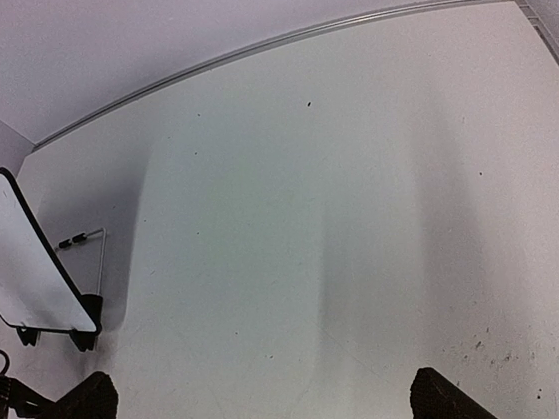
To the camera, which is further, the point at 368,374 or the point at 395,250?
the point at 395,250

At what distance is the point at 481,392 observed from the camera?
199mm

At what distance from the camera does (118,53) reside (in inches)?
20.83

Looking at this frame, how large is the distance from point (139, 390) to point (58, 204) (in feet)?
1.340

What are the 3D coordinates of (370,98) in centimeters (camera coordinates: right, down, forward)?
(10.0, -12.2, 35.7)

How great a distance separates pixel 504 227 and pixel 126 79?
0.653 m

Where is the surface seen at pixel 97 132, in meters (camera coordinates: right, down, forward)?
(-0.353, -0.153, 0.596)

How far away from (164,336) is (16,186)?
0.710 ft

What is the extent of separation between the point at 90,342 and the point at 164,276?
5.23 inches

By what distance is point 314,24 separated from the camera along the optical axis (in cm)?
47.3

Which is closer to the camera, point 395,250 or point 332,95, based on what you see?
point 395,250

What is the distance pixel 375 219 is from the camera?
11.63 inches

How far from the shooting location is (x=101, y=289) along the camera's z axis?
401 mm

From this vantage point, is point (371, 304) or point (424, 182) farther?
point (424, 182)

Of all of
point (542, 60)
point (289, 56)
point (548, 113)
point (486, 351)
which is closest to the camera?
point (486, 351)

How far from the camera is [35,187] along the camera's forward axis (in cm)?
64.1

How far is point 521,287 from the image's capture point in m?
0.218

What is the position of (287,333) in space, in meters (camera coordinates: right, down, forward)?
(0.007, 0.106, 0.282)

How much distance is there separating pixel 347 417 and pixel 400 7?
0.503m

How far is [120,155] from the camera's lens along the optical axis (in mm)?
516

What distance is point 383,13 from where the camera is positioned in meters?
0.428

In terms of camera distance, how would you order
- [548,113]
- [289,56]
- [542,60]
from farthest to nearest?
1. [289,56]
2. [542,60]
3. [548,113]

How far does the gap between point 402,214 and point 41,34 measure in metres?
0.651
